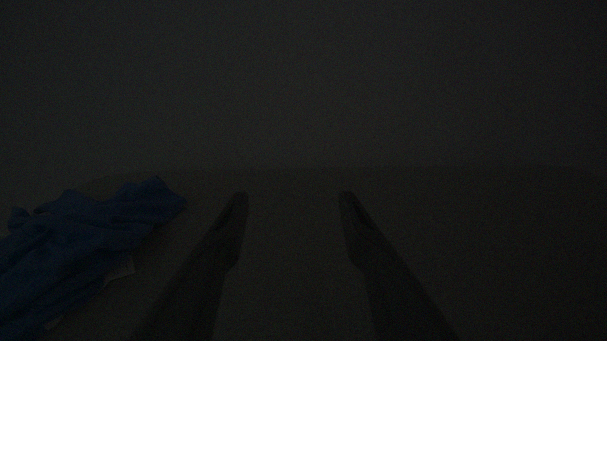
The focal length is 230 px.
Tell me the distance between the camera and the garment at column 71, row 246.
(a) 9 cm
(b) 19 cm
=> b
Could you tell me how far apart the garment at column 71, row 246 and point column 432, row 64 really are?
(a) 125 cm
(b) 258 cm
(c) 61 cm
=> c
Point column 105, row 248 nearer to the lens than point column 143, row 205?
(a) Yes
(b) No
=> a
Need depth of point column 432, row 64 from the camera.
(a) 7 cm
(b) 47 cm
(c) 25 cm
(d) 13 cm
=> b
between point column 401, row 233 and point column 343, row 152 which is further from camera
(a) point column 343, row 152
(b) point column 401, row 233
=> a
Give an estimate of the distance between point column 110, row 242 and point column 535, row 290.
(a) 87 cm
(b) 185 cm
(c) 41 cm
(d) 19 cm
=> c
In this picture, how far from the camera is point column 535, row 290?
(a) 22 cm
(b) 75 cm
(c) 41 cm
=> a
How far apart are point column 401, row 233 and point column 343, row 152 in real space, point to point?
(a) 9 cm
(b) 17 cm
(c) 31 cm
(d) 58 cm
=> c
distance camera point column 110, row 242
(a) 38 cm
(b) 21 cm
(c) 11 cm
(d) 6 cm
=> b
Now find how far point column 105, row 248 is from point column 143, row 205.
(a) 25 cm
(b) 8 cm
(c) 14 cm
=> b
